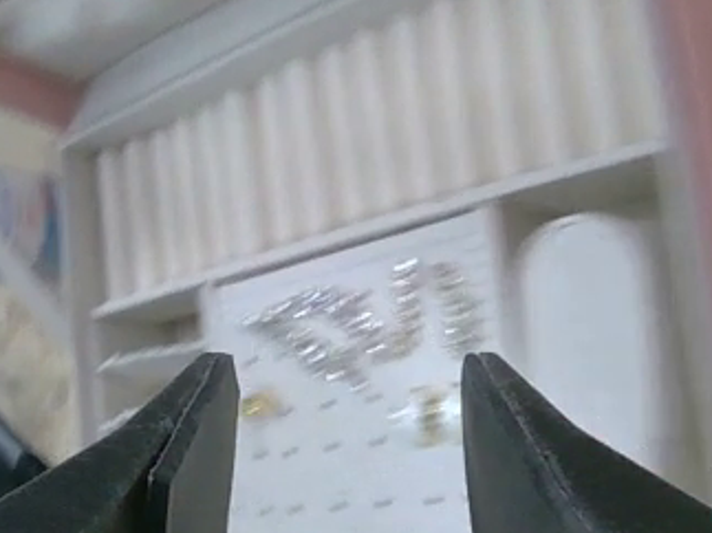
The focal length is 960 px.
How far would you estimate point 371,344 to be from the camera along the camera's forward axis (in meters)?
0.262

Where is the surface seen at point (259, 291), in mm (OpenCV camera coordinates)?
(-30, 8, 293)

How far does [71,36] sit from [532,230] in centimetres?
16.4

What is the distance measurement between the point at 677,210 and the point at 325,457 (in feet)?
0.397

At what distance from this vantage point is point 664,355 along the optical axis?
0.201 metres

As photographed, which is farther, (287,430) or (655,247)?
(287,430)

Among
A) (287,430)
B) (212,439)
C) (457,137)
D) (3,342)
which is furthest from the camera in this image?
(3,342)

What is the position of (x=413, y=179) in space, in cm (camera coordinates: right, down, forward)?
(1.6, -2.4, 26.7)

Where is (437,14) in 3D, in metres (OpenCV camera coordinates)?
(0.022, -0.070, 0.265)

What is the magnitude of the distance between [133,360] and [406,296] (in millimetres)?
119

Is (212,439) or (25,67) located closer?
(212,439)

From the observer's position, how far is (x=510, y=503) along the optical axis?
0.104 m

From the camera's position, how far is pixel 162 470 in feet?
0.314

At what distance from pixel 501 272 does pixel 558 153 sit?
33 millimetres

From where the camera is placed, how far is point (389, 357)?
0.845 ft

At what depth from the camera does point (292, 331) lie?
0.281 meters

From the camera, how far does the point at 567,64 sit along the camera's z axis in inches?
9.34

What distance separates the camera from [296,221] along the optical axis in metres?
0.295

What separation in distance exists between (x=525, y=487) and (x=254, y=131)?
0.752ft

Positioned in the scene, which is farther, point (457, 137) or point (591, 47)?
point (457, 137)

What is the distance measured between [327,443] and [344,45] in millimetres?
117

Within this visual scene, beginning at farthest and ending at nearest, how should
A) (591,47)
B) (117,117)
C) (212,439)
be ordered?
(117,117) > (591,47) > (212,439)

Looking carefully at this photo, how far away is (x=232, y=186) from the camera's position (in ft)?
1.032
